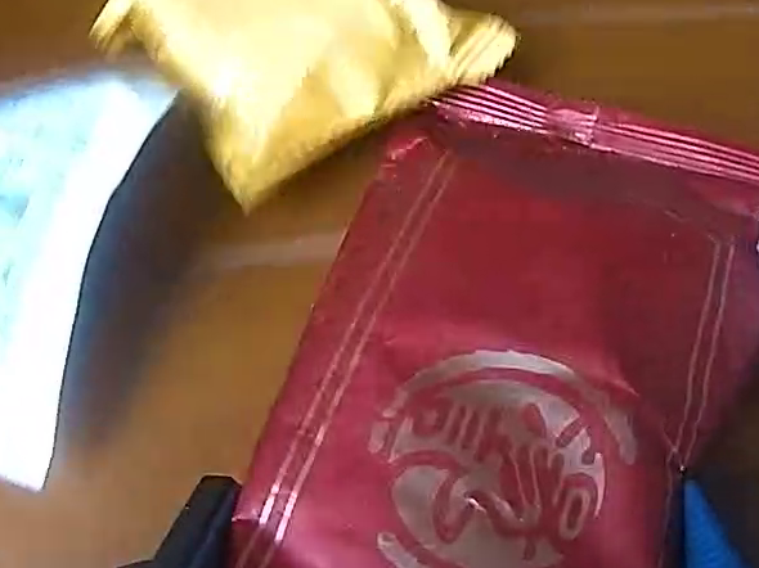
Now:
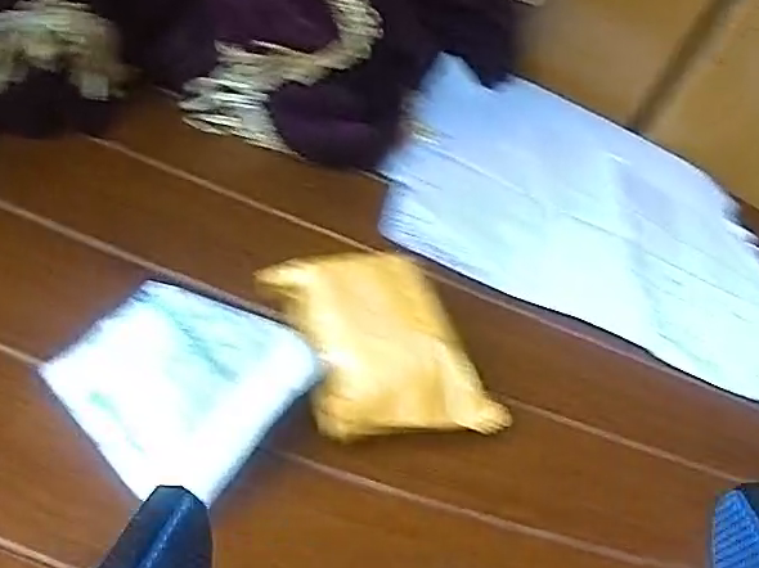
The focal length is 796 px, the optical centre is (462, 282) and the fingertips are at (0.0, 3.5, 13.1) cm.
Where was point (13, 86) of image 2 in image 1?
out of view
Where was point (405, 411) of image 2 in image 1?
[352, 103]
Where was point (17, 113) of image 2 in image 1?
out of view
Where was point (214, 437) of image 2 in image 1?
[43, 312]
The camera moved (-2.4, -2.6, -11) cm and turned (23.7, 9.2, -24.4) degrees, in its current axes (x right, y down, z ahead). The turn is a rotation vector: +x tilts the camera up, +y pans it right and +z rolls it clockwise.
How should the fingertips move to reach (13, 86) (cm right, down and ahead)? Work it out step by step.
Same point in image 1: out of view, so can't triangulate
Estimated depth ~ 27.8 cm
Right of the camera ~ -18.2 cm
Down from the camera ~ -7.9 cm
From the fingertips = (right, down, depth) - fingertips = (-18.2, -7.9, 27.8) - (0.0, 3.5, 13.1) = (-18.2, -11.4, 14.7) cm
Would the fingertips close on that exact spot? no
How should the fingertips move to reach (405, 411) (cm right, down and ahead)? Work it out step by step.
Same point in image 1: (352, 103)
Lens distortion: small
Without the rotation = (352, 103) rotated by (-23.7, -9.2, 24.4) degrees = (239, 369)
Parallax in x = 239 - 405 = -166 px
Pixels from centre = 239 - 462 = -223 px
Depth = (focal length * move right - pixels from centre * move ahead) / parallax = (796 * (-2.4) - (-223) * (-11)) / (-166) = (-1910.4 - 2453) / (-166) = -4363.4 / (-166) = 26.3 cm
Right of the camera = (x - centre x) * depth / focal length = (405 - 462) * 26.3 / 796 = -1.9 cm
Down from the camera = (y - centre y) * depth / focal length = (411 - 282) * 26.3 / 796 = 4.3 cm
From the fingertips = (right, down, depth) - fingertips = (-1.9, 4.3, 26.3) - (0.0, 3.5, 13.1) = (-1.9, 0.8, 13.2) cm
Would the fingertips close on that exact spot? no
